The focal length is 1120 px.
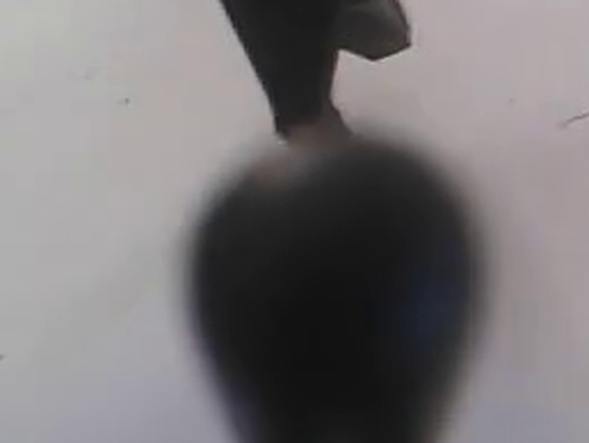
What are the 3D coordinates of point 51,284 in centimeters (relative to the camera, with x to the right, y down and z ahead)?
(-9.7, 2.5, 45.3)

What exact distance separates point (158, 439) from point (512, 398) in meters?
0.14

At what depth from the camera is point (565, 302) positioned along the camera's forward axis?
1.487 ft

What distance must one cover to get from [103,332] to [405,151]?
0.15 metres

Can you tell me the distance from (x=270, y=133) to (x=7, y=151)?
0.11 meters

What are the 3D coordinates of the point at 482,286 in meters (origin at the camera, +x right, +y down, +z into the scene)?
(0.077, 0.027, 0.458)

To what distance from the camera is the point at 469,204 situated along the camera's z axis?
0.48 m

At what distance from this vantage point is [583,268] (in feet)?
1.52

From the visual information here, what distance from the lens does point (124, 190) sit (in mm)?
481

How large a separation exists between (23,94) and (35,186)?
0.05 metres

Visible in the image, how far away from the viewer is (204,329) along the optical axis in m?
0.44

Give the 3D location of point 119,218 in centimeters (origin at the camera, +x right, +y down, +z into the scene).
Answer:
(-7.3, -0.1, 47.2)

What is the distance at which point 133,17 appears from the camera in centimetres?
54.1

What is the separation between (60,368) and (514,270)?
187mm

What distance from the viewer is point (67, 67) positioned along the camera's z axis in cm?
52.1

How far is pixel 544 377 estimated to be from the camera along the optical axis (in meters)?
0.43

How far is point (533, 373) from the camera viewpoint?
434 millimetres
